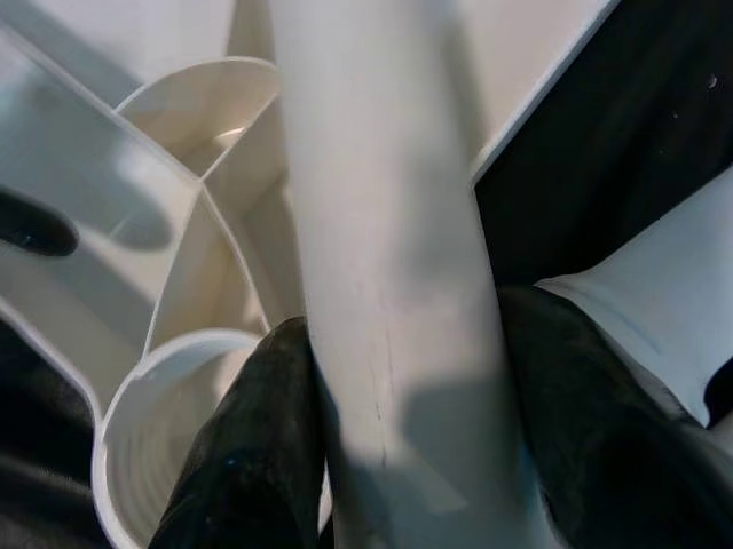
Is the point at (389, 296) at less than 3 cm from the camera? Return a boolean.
false
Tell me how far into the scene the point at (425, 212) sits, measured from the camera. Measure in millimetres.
79
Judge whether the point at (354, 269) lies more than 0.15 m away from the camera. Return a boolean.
false
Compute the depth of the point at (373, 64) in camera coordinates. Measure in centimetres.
8.6
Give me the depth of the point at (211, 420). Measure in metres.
0.067
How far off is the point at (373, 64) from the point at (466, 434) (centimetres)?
6.7
